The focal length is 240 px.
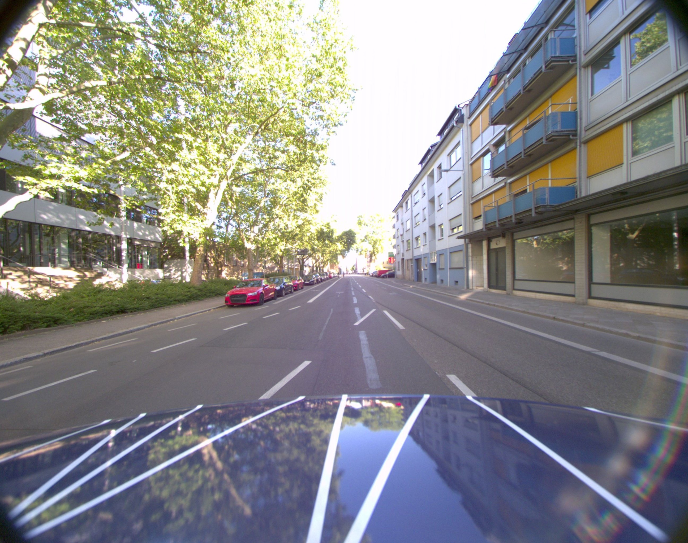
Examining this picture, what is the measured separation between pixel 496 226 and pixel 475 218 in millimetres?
5332

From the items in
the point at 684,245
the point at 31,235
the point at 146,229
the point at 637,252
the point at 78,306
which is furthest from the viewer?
the point at 146,229

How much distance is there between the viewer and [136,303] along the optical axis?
10379mm

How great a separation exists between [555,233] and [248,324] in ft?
42.1

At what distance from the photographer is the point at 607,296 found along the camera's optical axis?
8.23 metres

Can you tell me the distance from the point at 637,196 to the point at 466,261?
10.4 metres

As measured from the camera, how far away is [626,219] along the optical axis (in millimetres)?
7592

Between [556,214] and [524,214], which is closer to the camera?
[556,214]

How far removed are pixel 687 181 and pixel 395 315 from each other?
805 cm

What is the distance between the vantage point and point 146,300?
10.8 meters

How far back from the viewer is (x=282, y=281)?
18.8m

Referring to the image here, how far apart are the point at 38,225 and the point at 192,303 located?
14.6m

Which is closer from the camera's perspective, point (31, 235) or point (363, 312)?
point (363, 312)

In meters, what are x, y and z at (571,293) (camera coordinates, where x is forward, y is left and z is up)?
(9.57, -8.94, -0.75)

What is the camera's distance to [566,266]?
1273 cm

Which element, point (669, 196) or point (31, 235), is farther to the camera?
point (31, 235)

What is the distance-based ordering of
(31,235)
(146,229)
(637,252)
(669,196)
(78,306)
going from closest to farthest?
1. (669,196)
2. (78,306)
3. (637,252)
4. (31,235)
5. (146,229)

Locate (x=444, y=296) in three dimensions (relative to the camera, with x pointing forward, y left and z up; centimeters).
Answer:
(1609, -662, -148)

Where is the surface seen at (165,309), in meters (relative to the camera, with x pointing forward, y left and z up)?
(11.40, 8.50, -1.66)

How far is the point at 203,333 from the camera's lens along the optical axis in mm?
7293

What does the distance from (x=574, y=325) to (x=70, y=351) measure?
13.2m

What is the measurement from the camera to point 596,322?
276 inches

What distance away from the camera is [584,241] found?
349 inches
